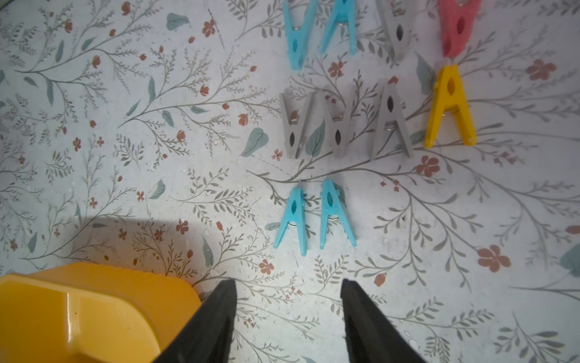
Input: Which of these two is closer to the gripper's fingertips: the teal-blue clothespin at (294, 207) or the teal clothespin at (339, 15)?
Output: the teal-blue clothespin
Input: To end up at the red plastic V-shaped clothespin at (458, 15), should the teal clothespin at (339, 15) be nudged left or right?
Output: right
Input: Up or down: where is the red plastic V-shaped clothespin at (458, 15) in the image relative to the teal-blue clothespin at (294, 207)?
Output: up
